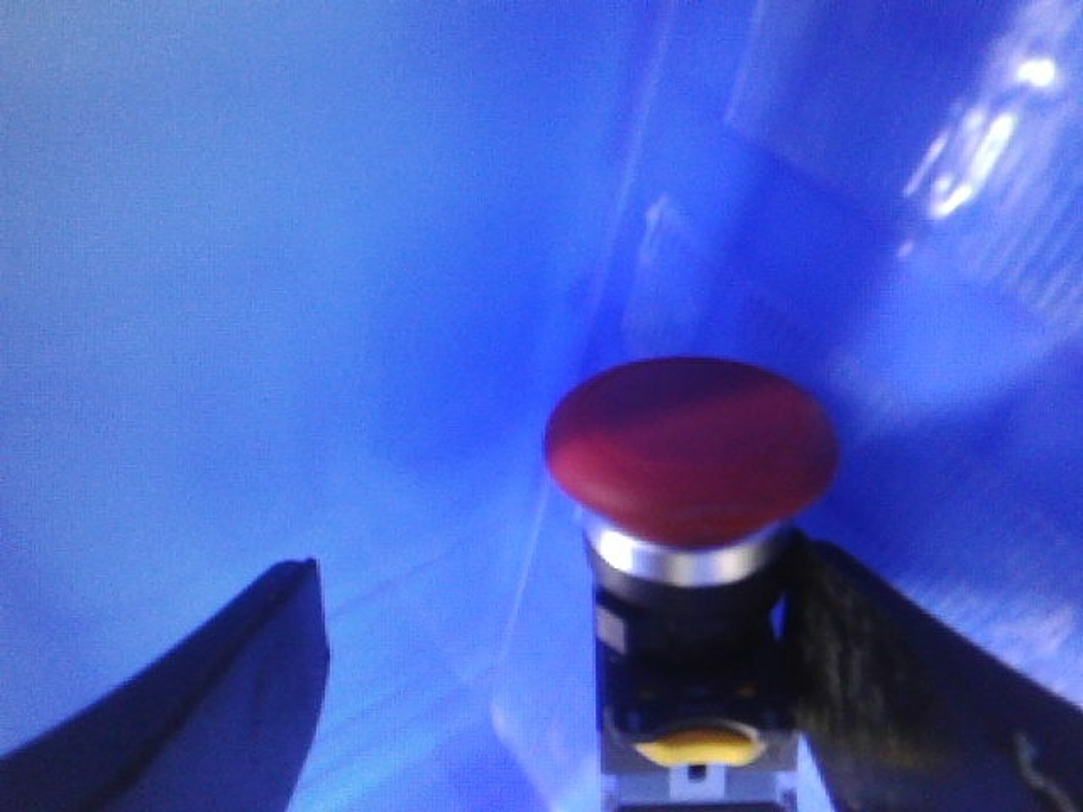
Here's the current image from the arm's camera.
The distance from the blue supply bin at (322, 246) to the yellow button at (731, 745) is 0.082m.
Looking through the camera, the red button at (694, 452) is about 0.104m away.
From where the picture was taken, the yellow button at (731, 745) is about 0.105m away.
